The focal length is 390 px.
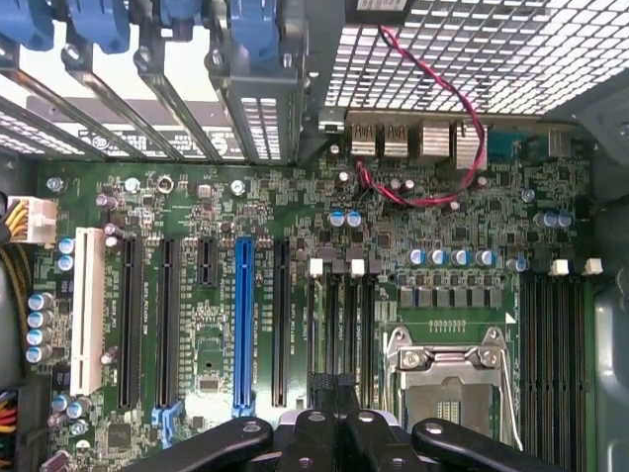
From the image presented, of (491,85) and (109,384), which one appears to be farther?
(109,384)

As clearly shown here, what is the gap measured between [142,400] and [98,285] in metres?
0.068

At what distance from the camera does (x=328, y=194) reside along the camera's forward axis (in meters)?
0.226

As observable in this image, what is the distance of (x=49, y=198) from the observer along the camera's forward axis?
0.216m

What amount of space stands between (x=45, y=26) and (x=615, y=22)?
0.546 ft

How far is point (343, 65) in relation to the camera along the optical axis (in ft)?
0.489

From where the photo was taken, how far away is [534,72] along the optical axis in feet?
0.499

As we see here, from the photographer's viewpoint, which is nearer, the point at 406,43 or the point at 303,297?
the point at 406,43

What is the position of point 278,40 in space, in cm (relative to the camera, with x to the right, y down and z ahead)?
(-1.0, -5.5, 10.9)

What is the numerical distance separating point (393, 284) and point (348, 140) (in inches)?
3.40

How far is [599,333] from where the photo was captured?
0.758 feet

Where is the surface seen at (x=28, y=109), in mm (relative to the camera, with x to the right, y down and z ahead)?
(-107, -47, 144)

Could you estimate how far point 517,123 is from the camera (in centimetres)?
20.6

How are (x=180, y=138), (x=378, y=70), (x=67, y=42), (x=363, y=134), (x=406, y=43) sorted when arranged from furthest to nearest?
(x=363, y=134), (x=180, y=138), (x=378, y=70), (x=406, y=43), (x=67, y=42)

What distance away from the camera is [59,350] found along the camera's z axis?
0.692 ft

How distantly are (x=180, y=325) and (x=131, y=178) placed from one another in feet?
0.285

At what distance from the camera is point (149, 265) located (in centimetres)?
21.7
